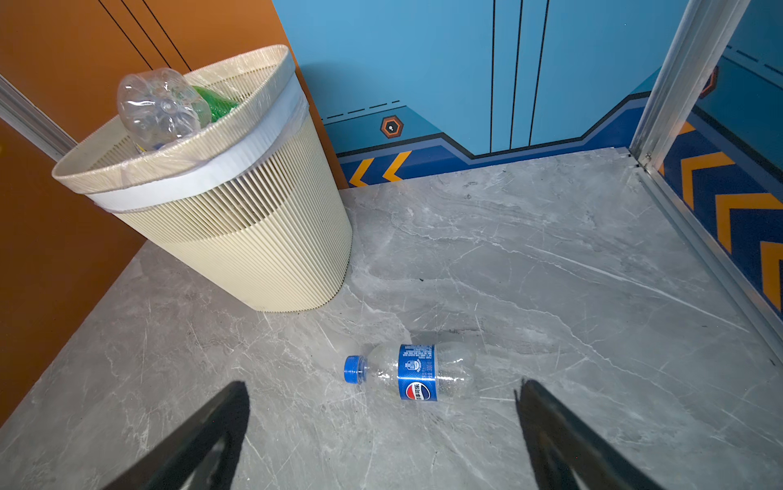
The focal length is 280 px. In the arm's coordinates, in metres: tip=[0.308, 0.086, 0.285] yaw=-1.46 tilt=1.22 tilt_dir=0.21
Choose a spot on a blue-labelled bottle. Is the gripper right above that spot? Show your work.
Blue-labelled bottle: pixel (411, 371)
Spot straight below the gripper: (449, 469)
Offset right in the image ≈ -0.024 m
Offset up in the image ≈ 0.076 m
Image right, in the arm's axes = (cos(yaw), sin(yaw)) = (cos(-1.46), sin(-1.46)) = (0.111, -0.994)
Image up, in the arm's axes = (-sin(yaw), cos(yaw)) = (0.994, 0.111)
Move = offset right × image right + offset up × image up = -0.024 × (0.111, -0.994) + 0.076 × (0.994, 0.111) = (0.073, 0.032) m
Goal = tip + move = (0.308, 0.086) + (0.073, 0.032) = (0.381, 0.118) m
Distance to move = √(0.073² + 0.032²) = 0.080 m
Lined up (within 0.02 m)? 0.080 ≥ 0.02, so no
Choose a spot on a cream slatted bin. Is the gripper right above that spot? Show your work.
Cream slatted bin: pixel (232, 196)
Spot straight below the gripper: (449, 469)
Offset right in the image ≈ -0.164 m
Offset up in the image ≈ 0.192 m
Image right, in the arm's axes = (cos(yaw), sin(yaw)) = (cos(-1.46), sin(-1.46)) = (0.111, -0.994)
Image up, in the arm's axes = (-sin(yaw), cos(yaw)) = (0.994, 0.111)
Move = offset right × image right + offset up × image up = -0.164 × (0.111, -0.994) + 0.192 × (0.994, 0.111) = (0.173, 0.184) m
Goal = tip + move = (0.308, 0.086) + (0.173, 0.184) = (0.481, 0.270) m
Distance to move = √(0.173² + 0.184²) = 0.253 m
Lined up (within 0.02 m)? 0.253 ≥ 0.02, so no
